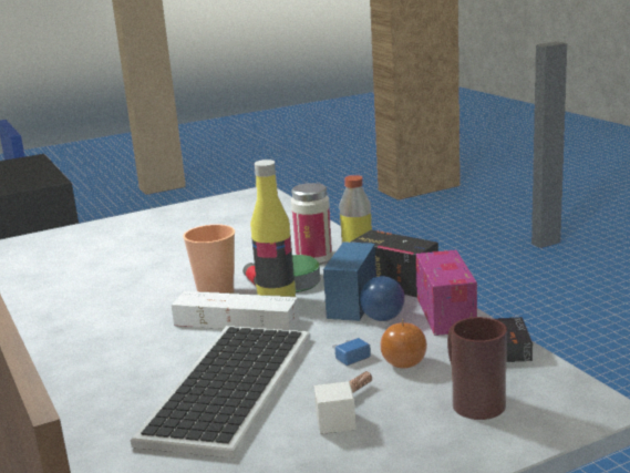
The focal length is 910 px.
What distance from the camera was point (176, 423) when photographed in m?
1.103

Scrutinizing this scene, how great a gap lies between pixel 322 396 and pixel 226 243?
41.3 centimetres

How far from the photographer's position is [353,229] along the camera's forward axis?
5.054ft

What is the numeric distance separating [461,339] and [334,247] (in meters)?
0.614

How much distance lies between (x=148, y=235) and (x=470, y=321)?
33.37 inches

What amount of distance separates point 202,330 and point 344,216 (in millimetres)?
326

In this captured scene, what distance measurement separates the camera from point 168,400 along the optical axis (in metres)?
1.158

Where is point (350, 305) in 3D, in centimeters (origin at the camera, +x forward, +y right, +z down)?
(136.0, 5.3, 10.3)

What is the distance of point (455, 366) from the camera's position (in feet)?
3.564

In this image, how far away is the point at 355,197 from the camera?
152.8 centimetres

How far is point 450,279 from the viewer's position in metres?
1.293

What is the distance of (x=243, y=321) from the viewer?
1.358m

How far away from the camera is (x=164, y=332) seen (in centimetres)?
137.6

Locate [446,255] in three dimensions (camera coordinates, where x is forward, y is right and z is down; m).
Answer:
(1.378, 0.200, 0.029)

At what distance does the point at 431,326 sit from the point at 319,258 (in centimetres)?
31.5

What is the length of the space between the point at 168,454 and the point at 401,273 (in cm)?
51.1

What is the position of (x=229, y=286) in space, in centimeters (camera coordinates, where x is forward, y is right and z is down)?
(146.3, -13.6, 8.0)

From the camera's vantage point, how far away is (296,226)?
5.133ft
